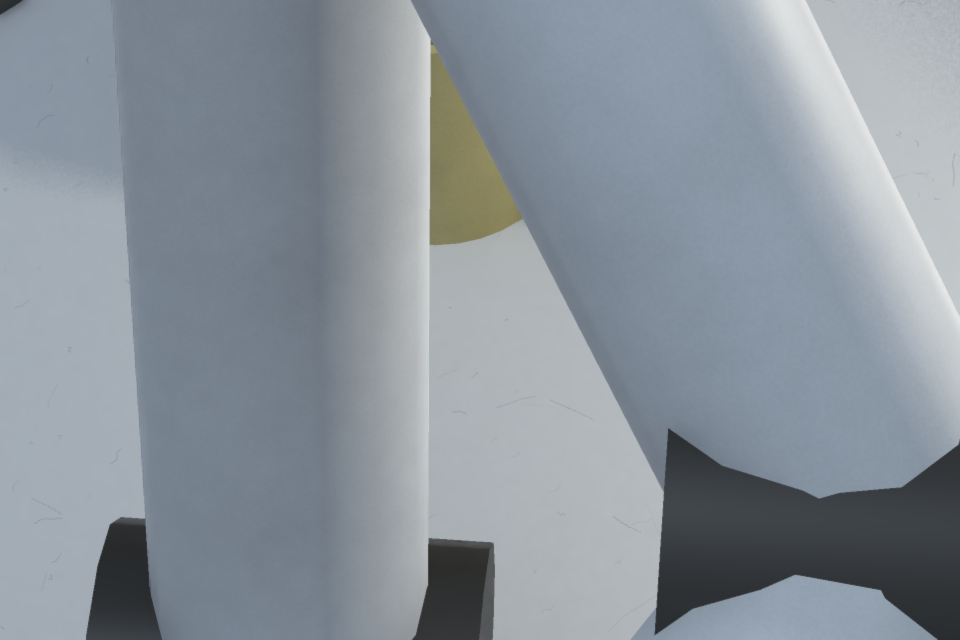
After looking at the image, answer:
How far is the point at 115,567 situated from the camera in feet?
3.213

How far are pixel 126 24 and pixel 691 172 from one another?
145mm

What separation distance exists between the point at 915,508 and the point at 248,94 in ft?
0.539

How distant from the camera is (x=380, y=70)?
833 mm

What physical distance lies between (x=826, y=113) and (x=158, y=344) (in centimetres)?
19.5

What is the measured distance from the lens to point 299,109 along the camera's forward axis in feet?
2.717

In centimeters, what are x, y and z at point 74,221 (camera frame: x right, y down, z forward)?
(-12.1, -2.9, 121.3)

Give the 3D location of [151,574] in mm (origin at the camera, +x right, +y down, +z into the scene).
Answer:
(-78, 60, 966)

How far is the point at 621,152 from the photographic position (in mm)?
745

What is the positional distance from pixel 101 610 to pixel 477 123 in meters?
0.245

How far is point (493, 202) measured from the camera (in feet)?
3.928

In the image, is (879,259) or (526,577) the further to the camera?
(526,577)

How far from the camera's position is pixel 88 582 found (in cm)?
114.0

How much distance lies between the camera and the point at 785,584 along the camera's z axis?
75.8cm

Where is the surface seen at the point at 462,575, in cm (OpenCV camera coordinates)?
(-0.4, 6.1, 98.1)

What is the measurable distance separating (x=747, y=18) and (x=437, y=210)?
452 mm

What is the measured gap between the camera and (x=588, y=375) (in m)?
1.180

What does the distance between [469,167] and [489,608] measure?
0.667ft

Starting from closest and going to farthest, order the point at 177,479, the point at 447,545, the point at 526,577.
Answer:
1. the point at 177,479
2. the point at 447,545
3. the point at 526,577

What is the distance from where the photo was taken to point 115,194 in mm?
1219

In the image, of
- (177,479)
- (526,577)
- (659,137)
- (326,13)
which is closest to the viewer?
(659,137)

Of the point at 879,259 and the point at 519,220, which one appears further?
the point at 519,220
